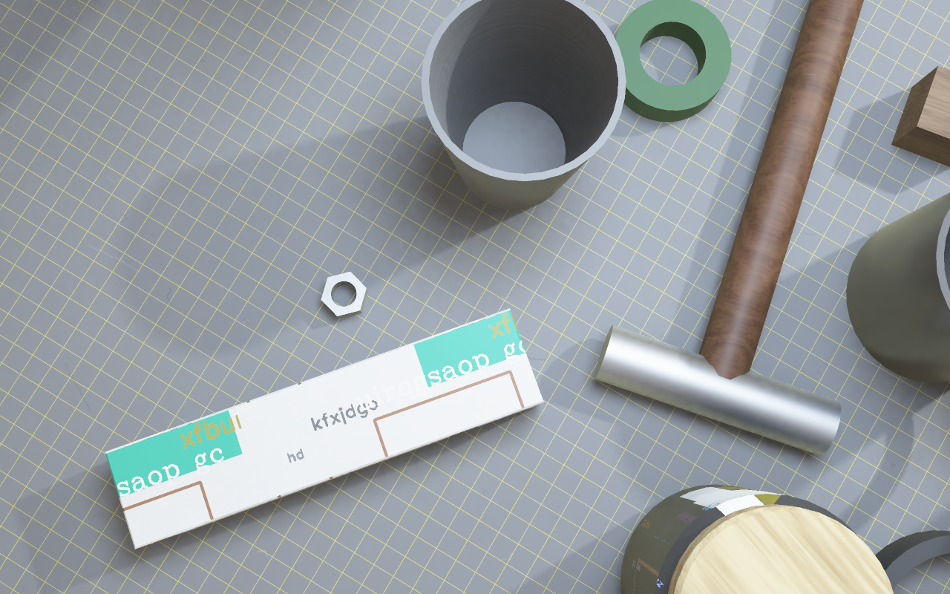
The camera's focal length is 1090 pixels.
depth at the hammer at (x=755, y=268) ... 20 inches
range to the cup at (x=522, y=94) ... 21 inches
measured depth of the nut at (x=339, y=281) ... 21 inches
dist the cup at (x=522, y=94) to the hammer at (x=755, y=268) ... 5 inches
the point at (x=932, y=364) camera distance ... 19 inches
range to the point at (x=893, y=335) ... 19 inches
